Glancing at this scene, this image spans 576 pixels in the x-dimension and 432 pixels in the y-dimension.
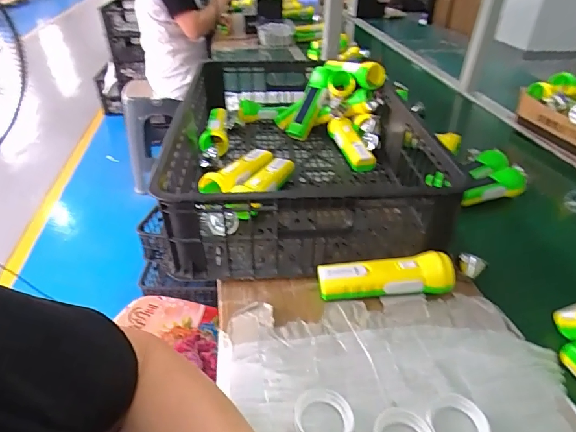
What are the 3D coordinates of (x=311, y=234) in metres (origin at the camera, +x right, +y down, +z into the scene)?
(0.028, 0.023, 0.486)

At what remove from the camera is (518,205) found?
797 mm

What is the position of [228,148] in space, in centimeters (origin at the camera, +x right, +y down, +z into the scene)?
(-11.8, -13.3, 77.5)

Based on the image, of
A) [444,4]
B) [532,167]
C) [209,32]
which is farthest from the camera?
[444,4]

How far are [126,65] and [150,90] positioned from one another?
16.8 centimetres

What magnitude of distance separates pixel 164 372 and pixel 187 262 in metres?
0.22

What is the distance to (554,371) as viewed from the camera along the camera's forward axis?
402mm

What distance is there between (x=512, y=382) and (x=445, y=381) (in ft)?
0.21

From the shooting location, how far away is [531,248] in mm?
772

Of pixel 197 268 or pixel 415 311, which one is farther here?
pixel 197 268

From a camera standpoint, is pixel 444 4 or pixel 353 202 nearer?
pixel 353 202

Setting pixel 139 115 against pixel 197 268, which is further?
pixel 139 115

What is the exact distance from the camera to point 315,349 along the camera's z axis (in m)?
0.44

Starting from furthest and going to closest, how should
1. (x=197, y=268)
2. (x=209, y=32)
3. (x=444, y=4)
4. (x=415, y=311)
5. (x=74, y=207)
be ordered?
(x=74, y=207) → (x=444, y=4) → (x=209, y=32) → (x=197, y=268) → (x=415, y=311)

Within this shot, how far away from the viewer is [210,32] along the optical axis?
1244 mm

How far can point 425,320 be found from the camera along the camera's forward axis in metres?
0.46

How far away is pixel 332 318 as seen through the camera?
471 millimetres

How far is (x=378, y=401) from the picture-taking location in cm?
37.9

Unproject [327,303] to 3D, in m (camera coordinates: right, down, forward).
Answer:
(0.049, 0.109, 0.489)

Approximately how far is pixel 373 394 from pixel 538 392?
0.16 meters

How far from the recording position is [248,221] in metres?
0.62

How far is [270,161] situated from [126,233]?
1.67 metres

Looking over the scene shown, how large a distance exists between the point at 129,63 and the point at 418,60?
1144 mm
